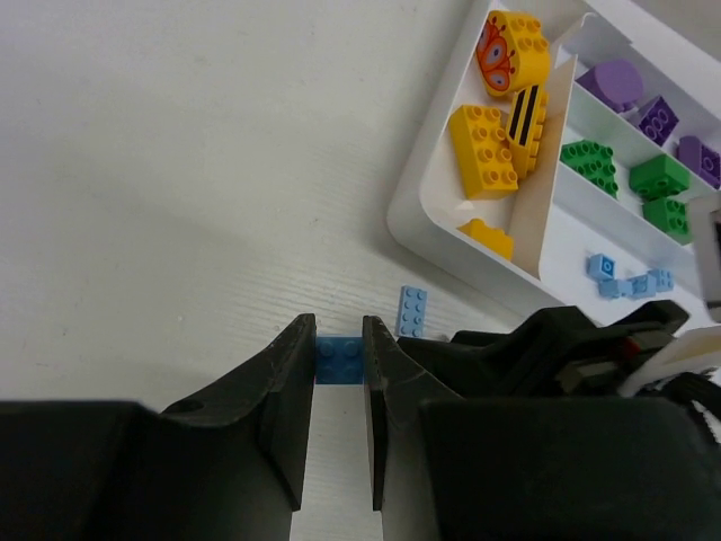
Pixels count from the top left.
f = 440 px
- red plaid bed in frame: No.
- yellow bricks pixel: x=484, y=141
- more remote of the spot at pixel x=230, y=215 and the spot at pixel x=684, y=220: The spot at pixel x=684, y=220.
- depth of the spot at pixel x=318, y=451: 23.1 centimeters.
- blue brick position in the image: x=338, y=358
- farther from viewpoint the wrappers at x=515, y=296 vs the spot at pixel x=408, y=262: Not in frame.
